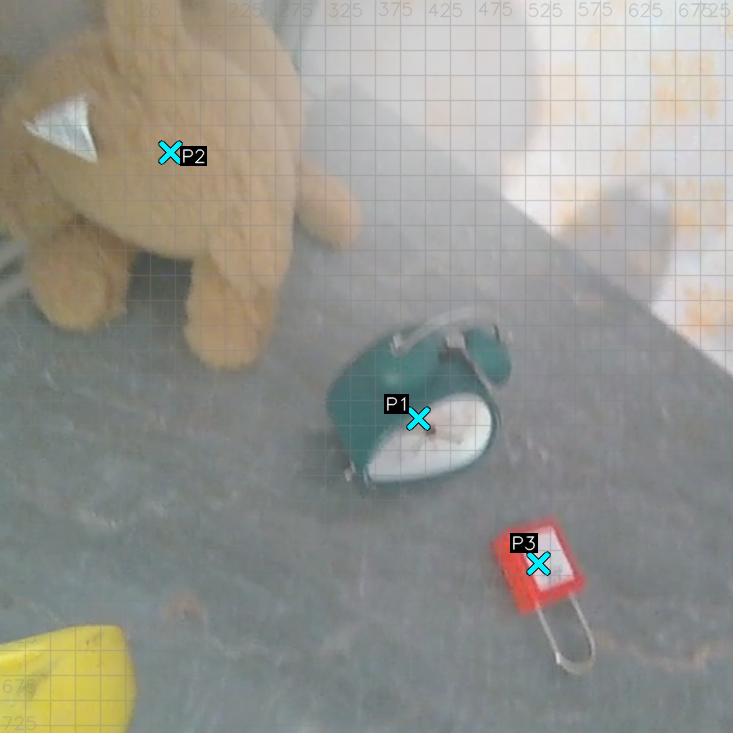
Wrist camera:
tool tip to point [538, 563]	0.31 m
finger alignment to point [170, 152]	0.13 m left, 0.04 m up
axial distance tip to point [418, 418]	0.26 m
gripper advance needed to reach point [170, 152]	0.24 m
